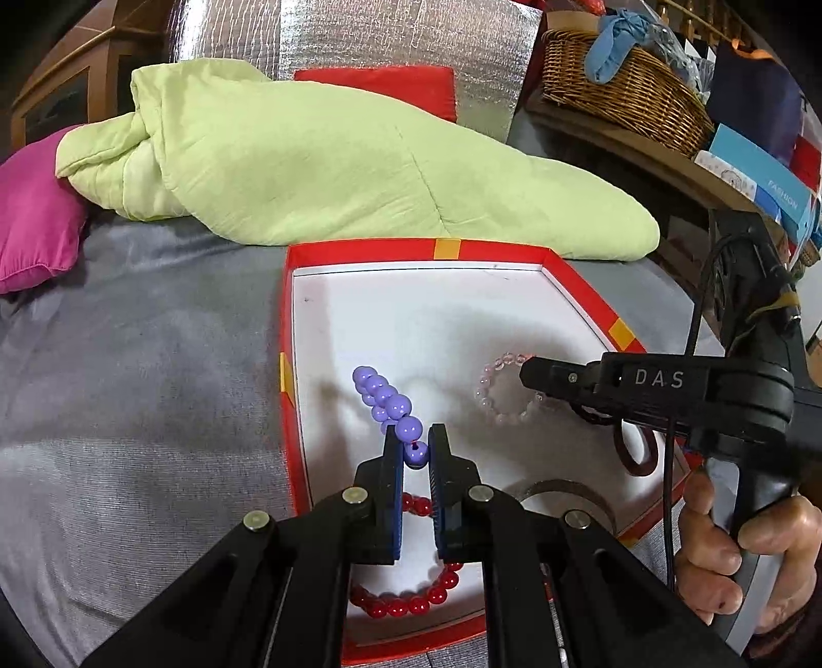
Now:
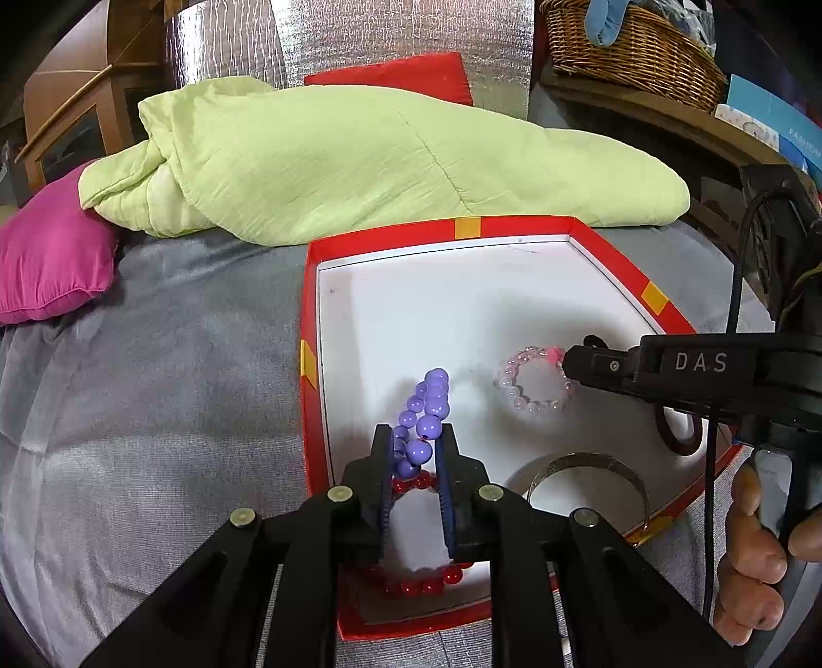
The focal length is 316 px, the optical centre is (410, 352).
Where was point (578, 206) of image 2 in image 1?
[552, 237]
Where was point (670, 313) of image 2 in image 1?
[635, 348]
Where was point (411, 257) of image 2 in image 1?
[389, 273]
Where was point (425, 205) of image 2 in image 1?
[405, 220]
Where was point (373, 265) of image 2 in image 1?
[350, 277]
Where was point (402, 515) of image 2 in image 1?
hidden
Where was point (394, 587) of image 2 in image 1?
[381, 608]
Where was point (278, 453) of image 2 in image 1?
[248, 469]
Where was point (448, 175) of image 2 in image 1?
[431, 193]
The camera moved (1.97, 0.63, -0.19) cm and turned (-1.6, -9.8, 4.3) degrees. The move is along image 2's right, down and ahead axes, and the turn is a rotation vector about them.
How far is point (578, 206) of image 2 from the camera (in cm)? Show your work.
Same point in image 1: (552, 237)
Lens distortion: too large to triangulate
Depth ~ 30.2 cm
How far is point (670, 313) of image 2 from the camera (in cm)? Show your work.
Same point in image 1: (635, 348)
Lens distortion: too large to triangulate
Depth ~ 18.6 cm
